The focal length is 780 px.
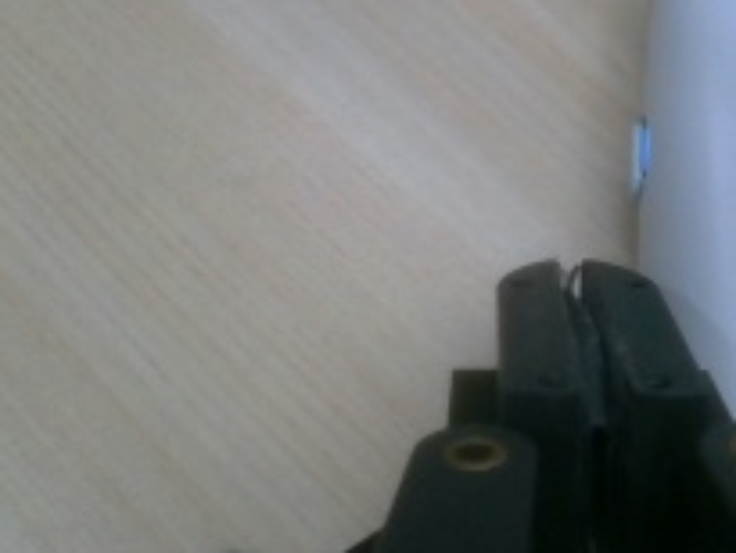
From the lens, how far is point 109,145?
148 millimetres

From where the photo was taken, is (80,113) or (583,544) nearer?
(583,544)

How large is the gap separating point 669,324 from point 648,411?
1.4 centimetres

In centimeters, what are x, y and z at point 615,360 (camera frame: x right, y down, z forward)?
(2.5, 0.9, 7.7)

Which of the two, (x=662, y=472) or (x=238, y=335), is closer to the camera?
(x=662, y=472)

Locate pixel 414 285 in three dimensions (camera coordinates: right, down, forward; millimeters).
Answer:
(8, 1, 129)

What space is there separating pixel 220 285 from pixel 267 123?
31 mm

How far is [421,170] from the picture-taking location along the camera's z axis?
0.445 ft

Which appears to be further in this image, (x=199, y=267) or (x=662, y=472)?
(x=199, y=267)

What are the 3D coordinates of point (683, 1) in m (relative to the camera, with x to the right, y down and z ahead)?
(0.053, -0.047, 0.125)

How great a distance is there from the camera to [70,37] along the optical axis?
15.7cm

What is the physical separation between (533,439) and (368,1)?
0.336 feet

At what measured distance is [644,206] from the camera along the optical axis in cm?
11.9

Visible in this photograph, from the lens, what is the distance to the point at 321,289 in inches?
5.18

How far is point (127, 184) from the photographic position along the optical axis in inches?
5.68

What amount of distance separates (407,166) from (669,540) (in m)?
0.081

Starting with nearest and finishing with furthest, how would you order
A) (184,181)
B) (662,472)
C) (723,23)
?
(662,472) → (723,23) → (184,181)

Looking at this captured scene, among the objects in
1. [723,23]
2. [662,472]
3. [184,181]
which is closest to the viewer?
[662,472]

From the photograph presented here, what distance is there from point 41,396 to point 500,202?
8.0 centimetres

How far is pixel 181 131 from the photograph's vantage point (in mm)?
146

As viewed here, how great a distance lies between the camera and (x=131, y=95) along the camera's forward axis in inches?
5.93

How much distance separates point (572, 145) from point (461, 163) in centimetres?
2.0

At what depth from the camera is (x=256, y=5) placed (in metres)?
0.153
